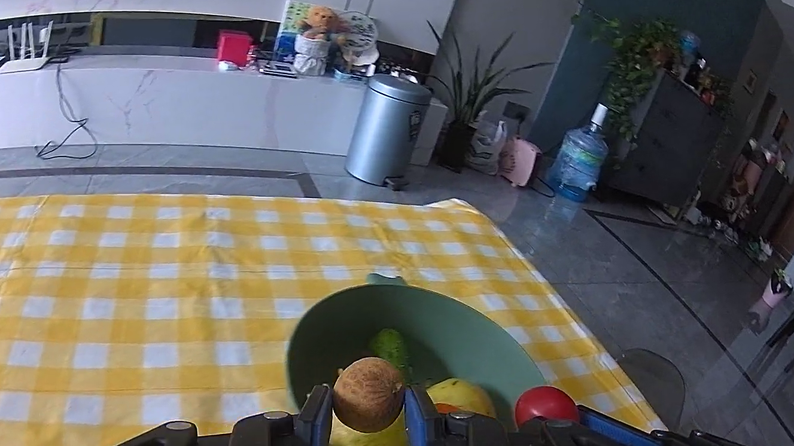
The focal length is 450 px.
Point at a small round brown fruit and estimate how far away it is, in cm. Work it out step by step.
Position in the image: (369, 386)
Edges: (365, 432), (369, 357)
Size in the image = sqrt((369 - 365)^2 + (432 - 357)^2) = 75 px
Actual size ≈ 2.7 cm
Depth = focal length * actual size / size in the image = 450 * 2.7 / 75 = 16.2 cm
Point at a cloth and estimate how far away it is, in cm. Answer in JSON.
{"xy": [57, 326], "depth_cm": 31.6}
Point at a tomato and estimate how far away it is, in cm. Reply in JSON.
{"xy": [548, 402], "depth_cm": 16.5}
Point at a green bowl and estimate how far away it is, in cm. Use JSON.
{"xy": [452, 340], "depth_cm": 37.7}
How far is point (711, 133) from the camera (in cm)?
245.8
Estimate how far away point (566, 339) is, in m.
0.510
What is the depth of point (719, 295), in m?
2.083
